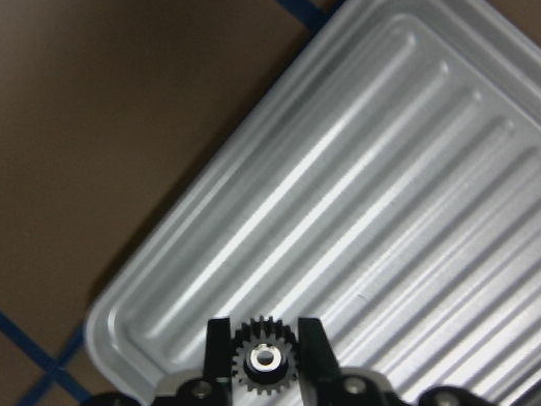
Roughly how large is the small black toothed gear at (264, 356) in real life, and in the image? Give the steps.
True size ≈ 2.1 cm
Edge pixels: (263, 317), (265, 390)
Size in the image = √((265 - 263)² + (390 - 317)²) = 73 px
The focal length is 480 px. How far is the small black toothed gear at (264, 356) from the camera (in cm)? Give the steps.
Depth = focal length · true size / size in the image = 480 · 2.1 / 73 = 13.8 cm
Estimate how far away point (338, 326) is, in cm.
24.9
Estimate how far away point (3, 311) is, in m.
0.289
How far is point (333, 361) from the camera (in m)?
0.125
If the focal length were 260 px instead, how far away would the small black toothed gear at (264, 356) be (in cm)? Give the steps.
Depth = focal length · true size / size in the image = 260 · 2.1 / 73 = 7.5 cm
